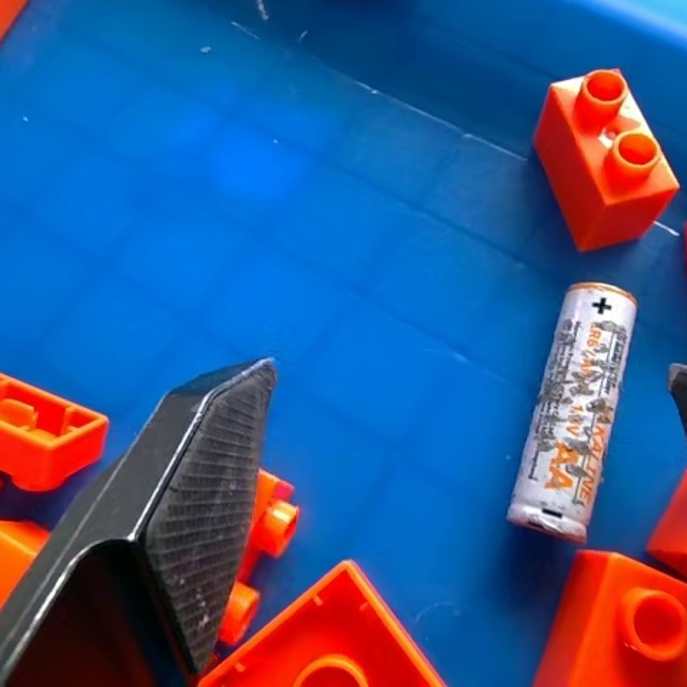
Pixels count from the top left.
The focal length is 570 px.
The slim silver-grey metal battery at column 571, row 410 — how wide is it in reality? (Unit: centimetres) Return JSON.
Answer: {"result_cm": 1.5}
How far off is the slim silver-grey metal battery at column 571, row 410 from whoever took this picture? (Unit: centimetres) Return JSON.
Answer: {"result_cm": 11.4}
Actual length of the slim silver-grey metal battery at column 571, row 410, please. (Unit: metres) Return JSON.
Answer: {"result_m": 0.054}
